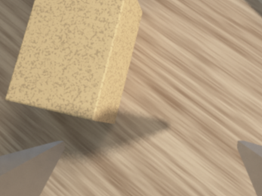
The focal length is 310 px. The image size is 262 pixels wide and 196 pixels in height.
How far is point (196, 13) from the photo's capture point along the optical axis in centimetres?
20.5

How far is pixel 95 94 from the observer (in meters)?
0.165

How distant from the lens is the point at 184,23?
0.676 feet

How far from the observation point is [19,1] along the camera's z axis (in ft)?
0.766

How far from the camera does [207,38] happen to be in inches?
7.94

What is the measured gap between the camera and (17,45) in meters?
0.229

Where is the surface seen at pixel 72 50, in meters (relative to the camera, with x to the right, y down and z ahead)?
(-0.032, -0.026, 0.171)

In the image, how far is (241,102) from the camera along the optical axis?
0.630ft

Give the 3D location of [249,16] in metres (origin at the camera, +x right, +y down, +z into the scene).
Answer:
(0.079, -0.055, 0.198)

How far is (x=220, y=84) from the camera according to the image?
7.72 inches

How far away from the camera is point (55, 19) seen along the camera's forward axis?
6.91 inches
